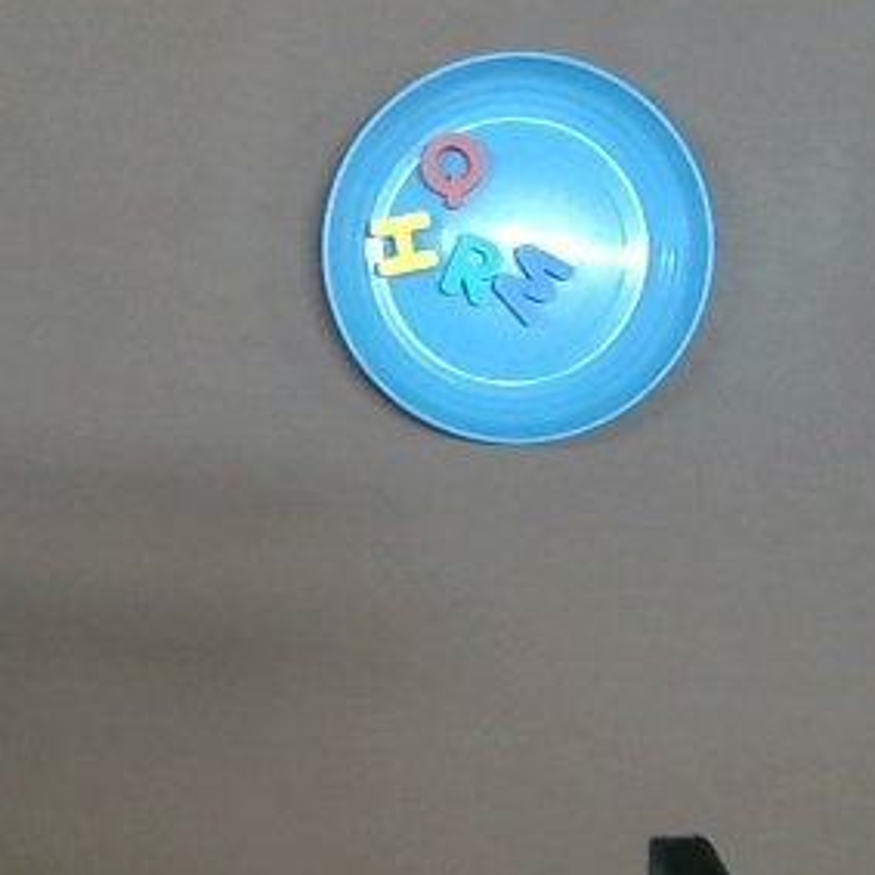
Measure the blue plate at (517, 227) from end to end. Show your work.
True size: about 19.7 cm
Edges: (323, 247), (712, 247)
Apparent size = 712 - 323 = 389 px
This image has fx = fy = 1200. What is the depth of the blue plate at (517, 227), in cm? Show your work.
Depth = focal length * true size / apparent size = 1200 * 19.7 / 389 = 60.8 cm
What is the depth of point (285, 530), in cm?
64.1
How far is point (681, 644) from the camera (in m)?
0.641
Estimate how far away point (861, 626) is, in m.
0.638
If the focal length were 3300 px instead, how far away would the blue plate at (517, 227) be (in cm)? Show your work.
Depth = focal length * true size / apparent size = 3300 * 19.7 / 389 = 167.1 cm
